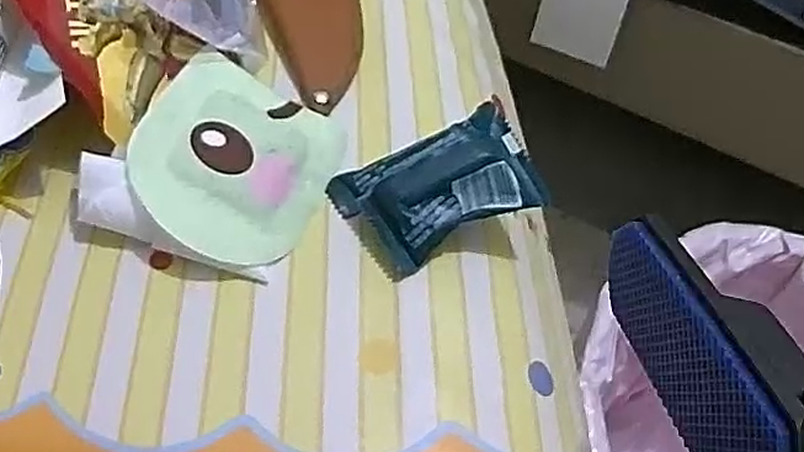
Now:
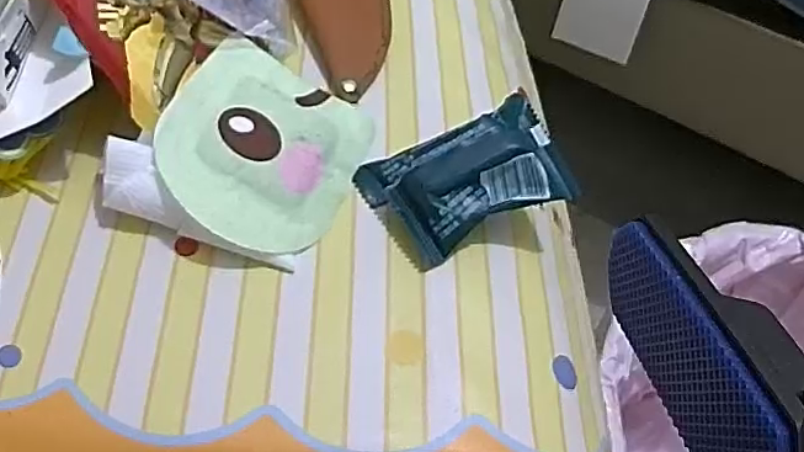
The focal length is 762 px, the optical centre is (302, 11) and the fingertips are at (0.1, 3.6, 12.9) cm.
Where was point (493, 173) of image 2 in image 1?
[465, 182]
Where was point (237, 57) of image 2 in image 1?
[208, 71]
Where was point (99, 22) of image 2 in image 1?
[70, 39]
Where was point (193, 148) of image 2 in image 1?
[166, 162]
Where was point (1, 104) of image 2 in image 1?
out of view
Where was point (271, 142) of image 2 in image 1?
[243, 155]
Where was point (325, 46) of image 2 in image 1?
[297, 57]
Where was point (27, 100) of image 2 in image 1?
[2, 117]
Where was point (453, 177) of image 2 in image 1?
[425, 187]
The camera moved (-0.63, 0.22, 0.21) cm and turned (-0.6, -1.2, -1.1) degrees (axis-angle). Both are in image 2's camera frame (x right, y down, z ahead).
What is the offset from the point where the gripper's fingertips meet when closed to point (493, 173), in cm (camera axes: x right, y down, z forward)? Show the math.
Match in image 1: (465, 182)
Lens distortion: too large to triangulate
Depth: about 28.8 cm
Right of the camera: about 7.5 cm
Down from the camera: about 6.4 cm
From the fingertips = (right, down, depth) - fingertips = (7.5, 6.4, 28.8) - (0.1, 3.6, 12.9) = (7.4, 2.8, 15.9) cm
If I closed now, would that point be between the fingertips? no
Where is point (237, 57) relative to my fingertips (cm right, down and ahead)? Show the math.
Match in image 1: (208, 71)
Lens distortion: small
Without the rotation = (208, 71) rotated by (0.6, 1.2, 1.1) degrees = (223, 61)
Parallax in x = 223 - 237 = -14 px
Pixels from centre = 223 - 302 = -79 px
Depth = (focal length * move right - pixels from centre * move ahead) / parallax = (762 * (-0.63) - (-79) * 0.21) / (-14) = (-480.06 - (-16.59)) / (-14) = -463.47 / (-14) = 33.1 cm
Right of the camera = (x - centre x) * depth / focal length = (237 - 302) * 33.1 / 762 = -2.8 cm
Down from the camera = (y - centre y) * depth / focal length = (57 - 11) * 33.1 / 762 = 2.0 cm
From the fingertips = (right, down, depth) - fingertips = (-2.8, 2.0, 33.1) - (0.1, 3.6, 12.9) = (-2.9, -1.6, 20.2) cm
If I closed now, would that point be between the fingertips? no
